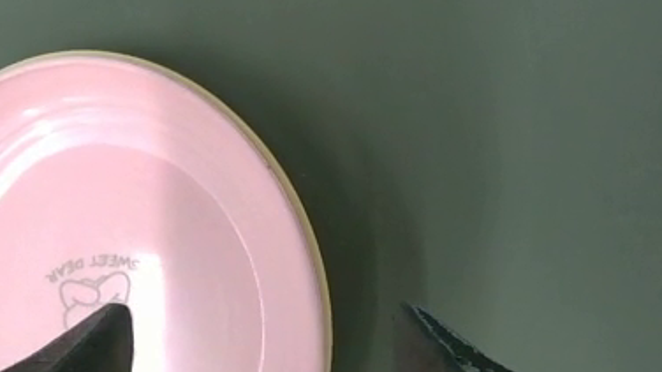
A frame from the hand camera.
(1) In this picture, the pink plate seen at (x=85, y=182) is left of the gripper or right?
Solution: Left, no doubt.
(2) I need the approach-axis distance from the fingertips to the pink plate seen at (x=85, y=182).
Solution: Something like 10.4 centimetres.
